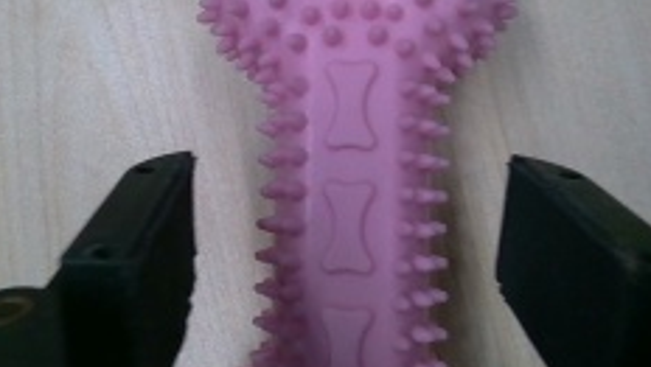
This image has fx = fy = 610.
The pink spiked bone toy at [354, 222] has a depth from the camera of 10.2 centimeters.
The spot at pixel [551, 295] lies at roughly 8.5 centimeters from the camera.
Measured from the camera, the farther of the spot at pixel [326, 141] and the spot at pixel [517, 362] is the spot at pixel [517, 362].
